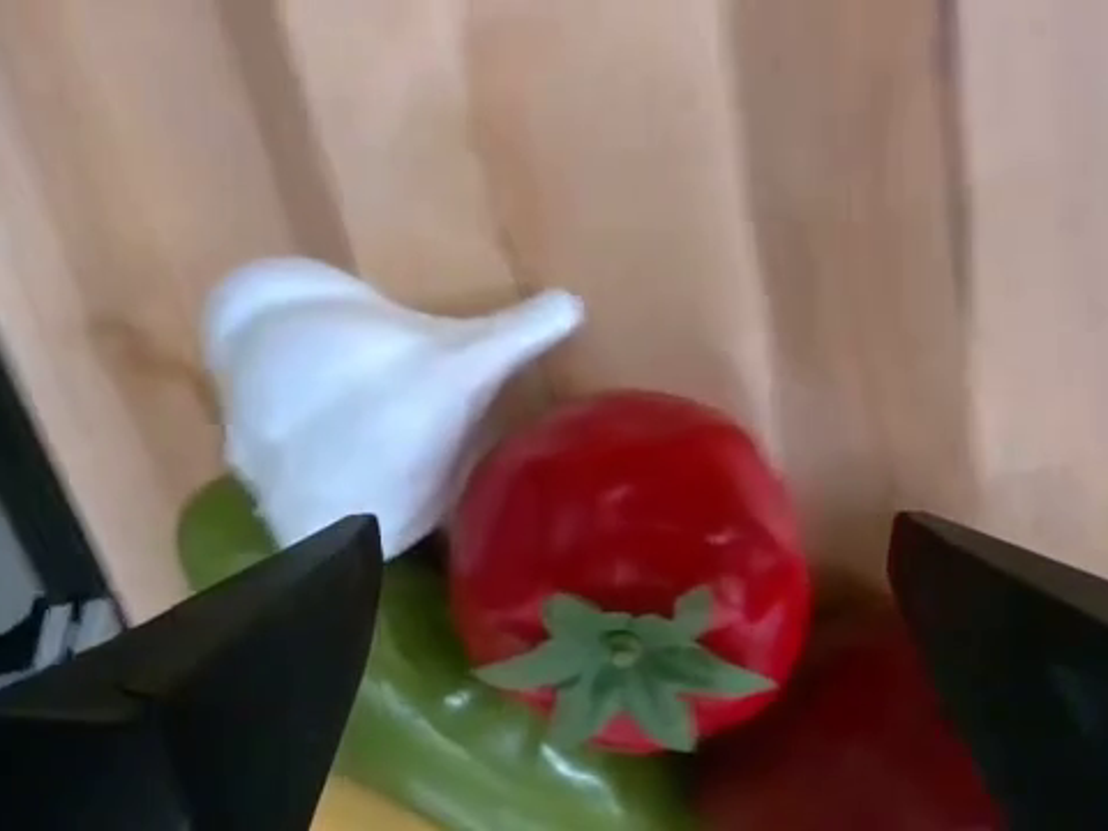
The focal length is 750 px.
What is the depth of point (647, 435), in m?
0.136
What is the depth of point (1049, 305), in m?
0.159
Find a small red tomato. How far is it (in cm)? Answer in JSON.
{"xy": [629, 578], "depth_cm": 12.3}
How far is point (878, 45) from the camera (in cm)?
14.5
